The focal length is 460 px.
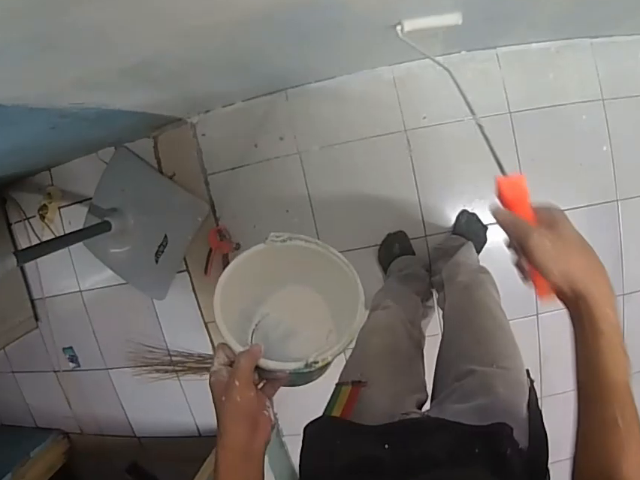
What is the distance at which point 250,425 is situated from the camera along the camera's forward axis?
17.85 inches

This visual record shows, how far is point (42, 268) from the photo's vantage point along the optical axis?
137.0 centimetres

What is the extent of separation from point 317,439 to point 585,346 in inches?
12.22

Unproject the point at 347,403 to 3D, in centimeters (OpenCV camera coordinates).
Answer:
(3.3, 20.1, 54.4)

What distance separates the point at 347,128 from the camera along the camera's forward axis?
1.193 meters

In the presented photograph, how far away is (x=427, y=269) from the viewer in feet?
3.941

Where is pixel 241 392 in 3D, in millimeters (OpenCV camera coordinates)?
(-83, 158, 459)

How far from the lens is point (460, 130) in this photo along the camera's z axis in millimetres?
1149

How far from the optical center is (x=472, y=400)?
20.82 inches

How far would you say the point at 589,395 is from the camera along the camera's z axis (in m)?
0.355

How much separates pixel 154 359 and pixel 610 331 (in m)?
1.333

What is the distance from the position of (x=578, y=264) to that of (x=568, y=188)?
2.891 ft

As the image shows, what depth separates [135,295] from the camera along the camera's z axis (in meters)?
1.329

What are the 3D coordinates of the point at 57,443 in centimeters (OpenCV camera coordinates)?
(-104.1, 79.2, 147.4)

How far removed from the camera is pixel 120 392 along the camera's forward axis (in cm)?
141.5
